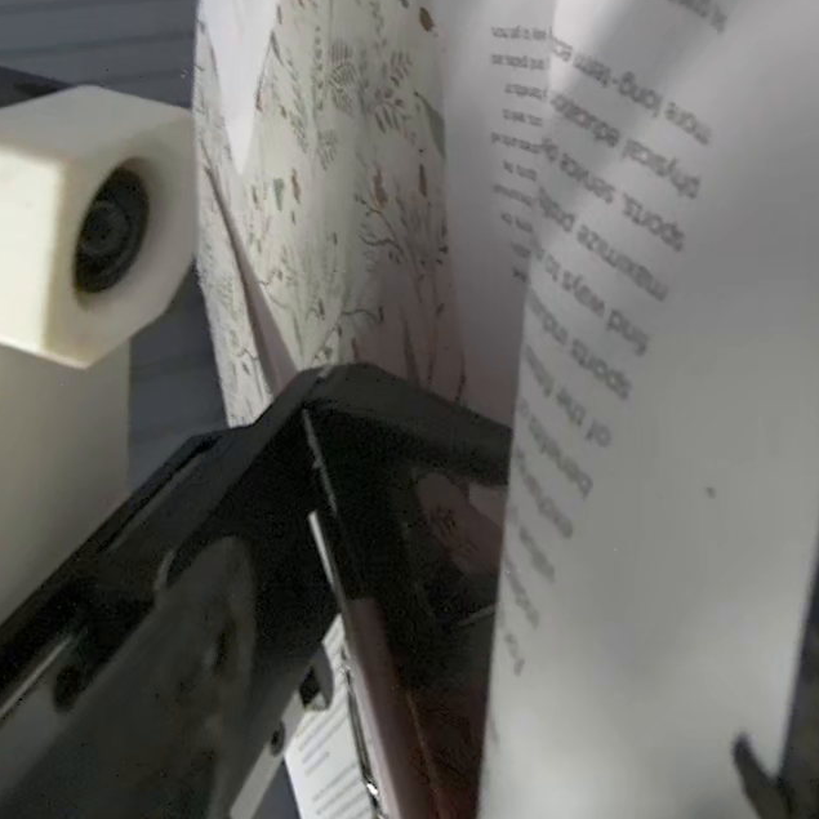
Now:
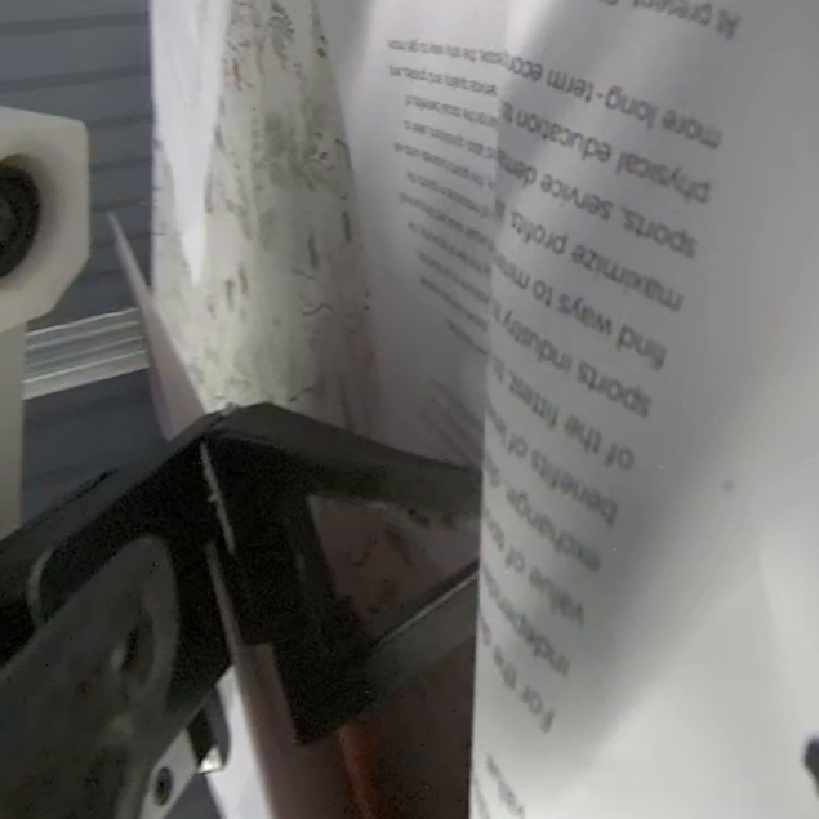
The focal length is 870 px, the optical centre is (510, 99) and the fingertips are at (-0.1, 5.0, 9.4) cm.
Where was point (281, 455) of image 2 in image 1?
[388, 431]
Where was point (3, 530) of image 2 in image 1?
[111, 504]
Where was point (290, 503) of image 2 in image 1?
[395, 474]
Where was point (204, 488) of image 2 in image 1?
[308, 454]
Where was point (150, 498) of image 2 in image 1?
[257, 484]
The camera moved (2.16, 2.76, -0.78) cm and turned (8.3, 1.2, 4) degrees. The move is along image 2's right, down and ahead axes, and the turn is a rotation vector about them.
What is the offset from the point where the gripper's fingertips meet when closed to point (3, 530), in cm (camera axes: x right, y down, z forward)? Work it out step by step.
Same point in image 1: (111, 504)
Lens distortion: small
Corrected for the turn = (111, 504) rotated by (-8.3, -1.2, -4) degrees = (89, 706)
Shift in y = 706 - 530 = 176 px
Pixels from centre = 706 - 99 = 607 px
Depth = (focal length * move down - pixels from centre * move ahead) / shift = (870 * 2.76 - 607 * (-0.78)) / 176 = (2401.2 - (-473.46)) / 176 = 2874.66 / 176 = 16.3 cm
Right of the camera ~ -9.5 cm
Down from the camera ~ 7.6 cm
Offset = (right, down, depth) - fingertips = (-9.5, 7.6, 16.3) - (-0.1, 5.0, 9.4) = (-9.4, 2.6, 6.9) cm
Between the fingers? no
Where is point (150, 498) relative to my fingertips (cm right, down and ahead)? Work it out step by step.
Same point in image 1: (257, 484)
Lens distortion: small
Corrected for the turn = (257, 484) rotated by (-8.3, -1.2, -4) degrees = (250, 669)
Shift in y = 669 - 498 = 171 px
Pixels from centre = 669 - 99 = 570 px
Depth = (focal length * move down - pixels from centre * move ahead) / shift = (870 * 2.76 - 570 * (-0.78)) / 171 = (2401.2 - (-444.6)) / 171 = 2845.8 / 171 = 16.6 cm
Right of the camera ~ -6.9 cm
Down from the camera ~ 7.1 cm
Offset = (right, down, depth) - fingertips = (-6.9, 7.1, 16.6) - (-0.1, 5.0, 9.4) = (-6.8, 2.1, 7.2) cm
Between the fingers? no
